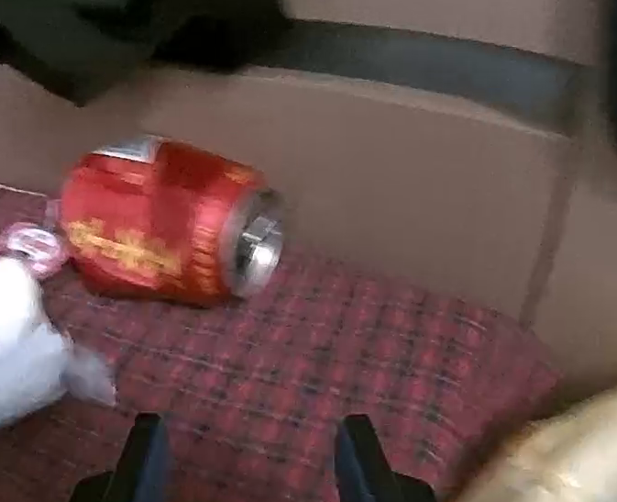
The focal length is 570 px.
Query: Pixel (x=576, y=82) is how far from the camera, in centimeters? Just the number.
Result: 18.6
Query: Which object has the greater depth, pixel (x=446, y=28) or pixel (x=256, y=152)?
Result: pixel (x=256, y=152)
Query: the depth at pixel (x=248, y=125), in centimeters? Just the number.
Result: 26.3
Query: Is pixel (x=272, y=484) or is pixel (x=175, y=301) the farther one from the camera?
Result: pixel (x=175, y=301)
